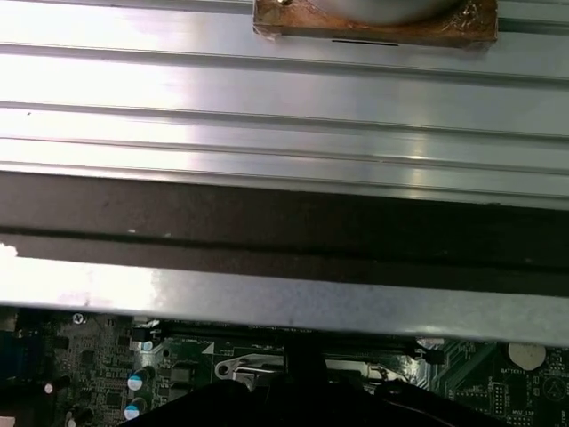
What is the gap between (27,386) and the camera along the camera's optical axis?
0.186 meters

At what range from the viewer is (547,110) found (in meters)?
0.230

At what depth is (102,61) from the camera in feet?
0.764

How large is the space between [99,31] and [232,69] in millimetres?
94

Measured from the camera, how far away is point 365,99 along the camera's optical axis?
0.760 ft

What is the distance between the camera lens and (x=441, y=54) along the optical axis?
232mm

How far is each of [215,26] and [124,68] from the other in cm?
6.7

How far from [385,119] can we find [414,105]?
22 mm

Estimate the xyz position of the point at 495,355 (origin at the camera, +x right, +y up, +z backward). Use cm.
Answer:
(11.6, -7.5, -19.0)

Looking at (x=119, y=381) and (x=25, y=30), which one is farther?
(x=25, y=30)

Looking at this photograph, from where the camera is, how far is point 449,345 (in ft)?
0.626

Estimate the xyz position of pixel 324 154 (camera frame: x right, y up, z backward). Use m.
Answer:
(0.027, 0.041, -0.232)

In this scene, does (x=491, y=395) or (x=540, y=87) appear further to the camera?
(x=540, y=87)

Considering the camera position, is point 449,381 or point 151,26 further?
point 151,26

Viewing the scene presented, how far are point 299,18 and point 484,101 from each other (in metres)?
0.134

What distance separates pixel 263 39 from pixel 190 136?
0.080 meters

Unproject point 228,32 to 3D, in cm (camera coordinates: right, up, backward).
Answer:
(-3.6, 12.3, -23.3)

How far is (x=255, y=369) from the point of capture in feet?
0.615

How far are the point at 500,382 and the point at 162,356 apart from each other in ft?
0.604

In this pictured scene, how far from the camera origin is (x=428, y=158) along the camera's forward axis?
23.2 cm

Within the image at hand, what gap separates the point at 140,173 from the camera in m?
0.232
